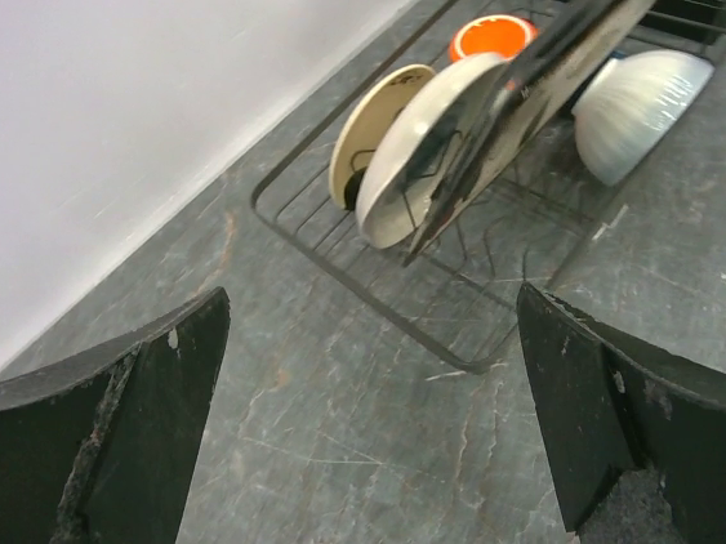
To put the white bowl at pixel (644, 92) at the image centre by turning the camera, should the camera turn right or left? right
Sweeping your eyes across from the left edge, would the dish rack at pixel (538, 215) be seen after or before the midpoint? after
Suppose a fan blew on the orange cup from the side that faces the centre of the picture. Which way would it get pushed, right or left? right
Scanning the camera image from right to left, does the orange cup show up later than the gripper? no
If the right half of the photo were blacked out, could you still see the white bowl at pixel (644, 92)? no
